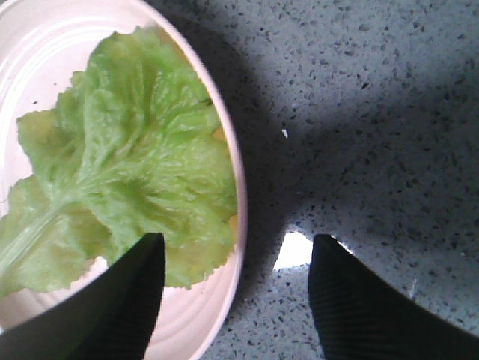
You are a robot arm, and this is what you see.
the leaf located at (127, 158) lateral side relative to the gripper	Left.
jaw tips to the leaf located at (127, 158) forward along the gripper's pointing direction	6.5 cm.
hand-cam up/down offset from the gripper's centerline to the leaf located at (127, 158)	Up 1.3 cm.
